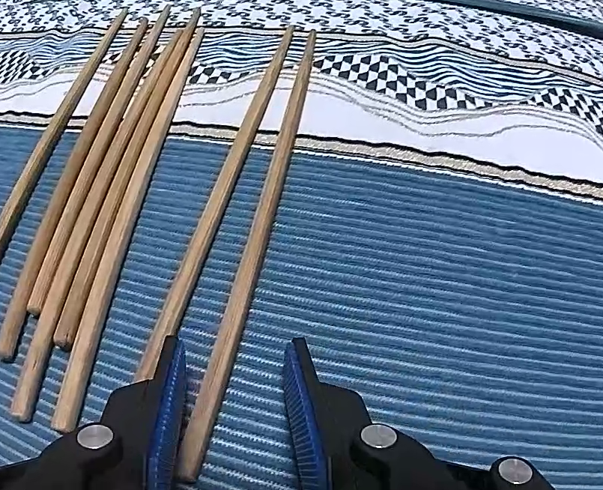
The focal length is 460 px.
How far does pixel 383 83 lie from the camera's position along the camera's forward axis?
0.718ft

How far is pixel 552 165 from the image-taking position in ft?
0.608

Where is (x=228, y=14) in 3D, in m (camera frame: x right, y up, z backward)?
(-0.044, 0.151, -0.273)

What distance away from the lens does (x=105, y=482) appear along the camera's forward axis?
6.7 cm

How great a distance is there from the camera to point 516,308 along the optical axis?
14.6 centimetres

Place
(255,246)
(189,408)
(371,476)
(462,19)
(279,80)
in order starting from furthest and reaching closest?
1. (462,19)
2. (279,80)
3. (255,246)
4. (189,408)
5. (371,476)

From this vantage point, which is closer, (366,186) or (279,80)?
(366,186)

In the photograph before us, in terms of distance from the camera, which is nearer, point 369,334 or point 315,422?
point 315,422

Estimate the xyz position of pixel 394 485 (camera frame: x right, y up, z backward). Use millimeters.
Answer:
(17, -40, -70)

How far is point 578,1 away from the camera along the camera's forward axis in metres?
0.286

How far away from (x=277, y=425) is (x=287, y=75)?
172 millimetres

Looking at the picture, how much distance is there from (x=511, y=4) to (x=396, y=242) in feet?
0.763

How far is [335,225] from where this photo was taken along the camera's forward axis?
0.553 ft

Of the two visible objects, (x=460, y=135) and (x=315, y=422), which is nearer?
(x=315, y=422)

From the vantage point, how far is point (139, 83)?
23.1 cm

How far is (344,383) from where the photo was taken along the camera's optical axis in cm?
13.3

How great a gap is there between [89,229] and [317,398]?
0.382 feet

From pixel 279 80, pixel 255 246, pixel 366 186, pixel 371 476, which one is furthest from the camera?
pixel 279 80

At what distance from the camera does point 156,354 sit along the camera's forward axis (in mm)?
133

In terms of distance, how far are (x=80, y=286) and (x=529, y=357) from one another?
0.506ft

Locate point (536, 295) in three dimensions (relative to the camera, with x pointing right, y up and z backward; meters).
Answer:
(0.084, -0.018, -0.148)

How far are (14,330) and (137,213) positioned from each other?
6.6 centimetres

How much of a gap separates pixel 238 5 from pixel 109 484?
0.964 feet
